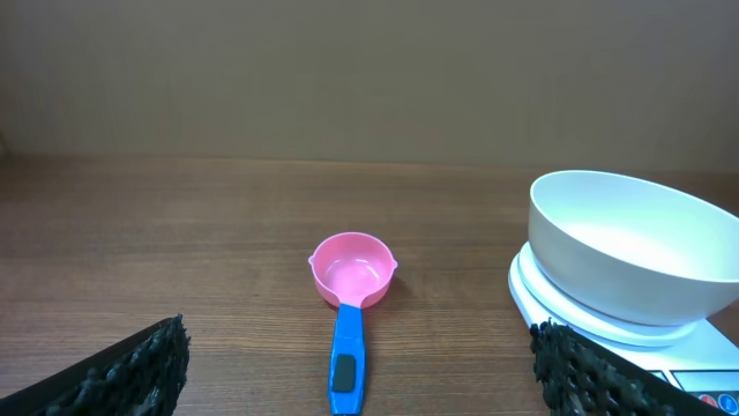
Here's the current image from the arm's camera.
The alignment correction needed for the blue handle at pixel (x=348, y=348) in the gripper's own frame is 1.6 cm left and 14.0 cm down.
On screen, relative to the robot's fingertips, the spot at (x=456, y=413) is lower.
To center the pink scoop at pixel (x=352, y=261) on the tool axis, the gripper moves 1.7 cm left and 13.6 cm down.
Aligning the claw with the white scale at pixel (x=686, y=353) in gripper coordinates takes 24.1 cm right and 15.0 cm down.
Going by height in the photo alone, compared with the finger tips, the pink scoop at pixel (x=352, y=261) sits higher.
